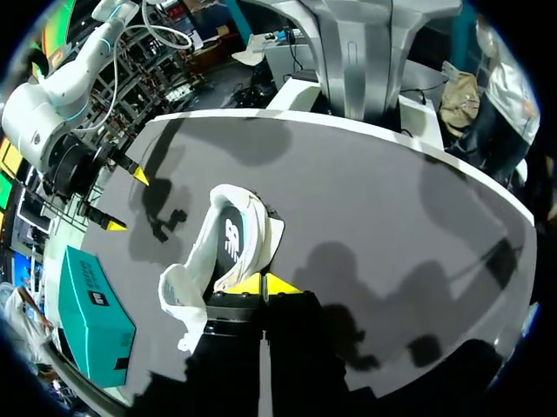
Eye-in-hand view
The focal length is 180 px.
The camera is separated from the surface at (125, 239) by 40 cm.
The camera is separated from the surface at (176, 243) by 34 cm.
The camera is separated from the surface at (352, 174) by 30 cm.
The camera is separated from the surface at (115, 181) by 56 cm.
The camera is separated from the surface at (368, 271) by 23 cm.
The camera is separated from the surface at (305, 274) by 26 cm.
